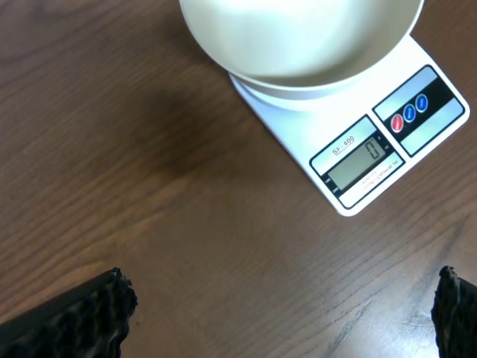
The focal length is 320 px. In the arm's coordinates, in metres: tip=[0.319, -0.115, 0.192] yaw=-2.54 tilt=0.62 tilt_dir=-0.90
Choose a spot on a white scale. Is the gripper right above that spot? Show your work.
White scale: pixel (357, 134)
Going straight down, the gripper lands at: (295, 251)
Offset right in the picture ≈ 0.054 m
Offset up in the picture ≈ 0.104 m
Picture right, in the arm's axes = (cos(yaw), sin(yaw)) = (cos(-2.54), sin(-2.54)) = (-0.824, -0.566)
Picture up, in the arm's axes = (-sin(yaw), cos(yaw)) = (0.566, -0.824)
Move = offset right × picture right + offset up × picture up = 0.054 × (-0.824, -0.566) + 0.104 × (0.566, -0.824) = (0.014, -0.116) m
Target = tip + move = (0.319, -0.115) + (0.014, -0.116) = (0.333, -0.231) m
Length of the move = √(0.014² + (-0.116)²) = 0.117 m
Lined up (within 0.02 m)? 0.117 ≥ 0.02, so no
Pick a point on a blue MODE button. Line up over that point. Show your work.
Blue MODE button: pixel (420, 99)
Going straight down, the gripper lands at: (295, 251)
Offset right in the picture ≈ 0.111 m
Offset up in the picture ≈ 0.136 m
Picture right, in the arm's axes = (cos(yaw), sin(yaw)) = (cos(-2.54), sin(-2.54)) = (-0.824, -0.566)
Picture up, in the arm's axes = (-sin(yaw), cos(yaw)) = (0.566, -0.824)
Move = offset right × picture right + offset up × picture up = 0.111 × (-0.824, -0.566) + 0.136 × (0.566, -0.824) = (-0.014, -0.175) m
Target = tip + move = (0.319, -0.115) + (-0.014, -0.175) = (0.305, -0.290) m
Length of the move = √((-0.014)² + (-0.175)²) = 0.176 m
Lined up to begin with (within 0.02 m)? 0.176 ≥ 0.02, so no
